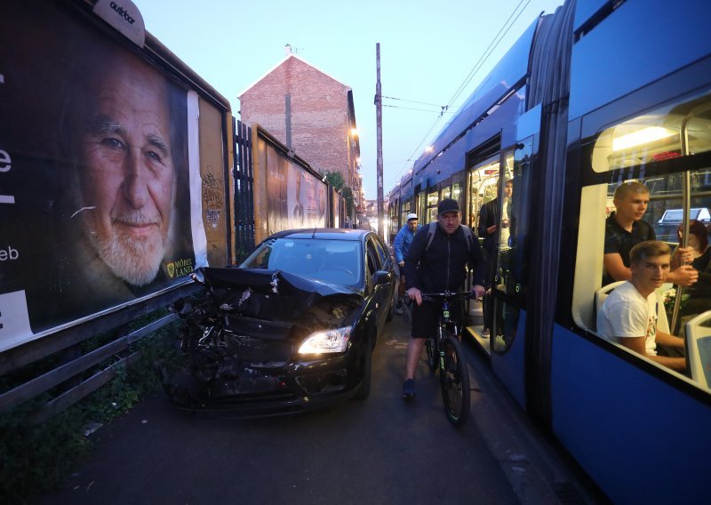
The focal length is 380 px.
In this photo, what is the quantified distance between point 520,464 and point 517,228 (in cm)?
188

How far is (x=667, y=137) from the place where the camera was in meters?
2.04

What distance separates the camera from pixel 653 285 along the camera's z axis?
2.22 meters

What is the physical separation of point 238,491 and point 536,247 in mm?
2756

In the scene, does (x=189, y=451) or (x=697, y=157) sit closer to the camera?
(x=697, y=157)

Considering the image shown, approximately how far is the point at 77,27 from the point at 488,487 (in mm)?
5098

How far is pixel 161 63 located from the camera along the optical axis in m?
5.02

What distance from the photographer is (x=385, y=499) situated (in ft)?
8.09

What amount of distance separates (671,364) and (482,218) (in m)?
3.89

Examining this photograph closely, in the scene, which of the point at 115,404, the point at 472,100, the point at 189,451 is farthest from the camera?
the point at 472,100

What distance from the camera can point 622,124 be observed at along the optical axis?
2168 millimetres

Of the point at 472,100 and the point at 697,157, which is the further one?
the point at 472,100

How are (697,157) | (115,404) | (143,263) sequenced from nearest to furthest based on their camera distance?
(697,157), (115,404), (143,263)

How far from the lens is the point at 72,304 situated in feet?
11.3

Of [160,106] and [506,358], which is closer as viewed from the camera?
[506,358]

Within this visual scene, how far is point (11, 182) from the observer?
9.23 ft

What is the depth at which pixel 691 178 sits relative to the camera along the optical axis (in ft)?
7.00

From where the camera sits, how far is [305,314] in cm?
329

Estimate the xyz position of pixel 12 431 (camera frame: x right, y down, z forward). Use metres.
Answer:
(-2.22, 1.16, 2.48)

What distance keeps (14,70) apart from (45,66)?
35cm

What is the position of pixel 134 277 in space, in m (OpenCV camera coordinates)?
(-2.57, 0.29, 4.46)

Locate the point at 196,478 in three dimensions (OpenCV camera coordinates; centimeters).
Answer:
(-110, 157, 265)

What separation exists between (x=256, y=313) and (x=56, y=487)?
1697 mm
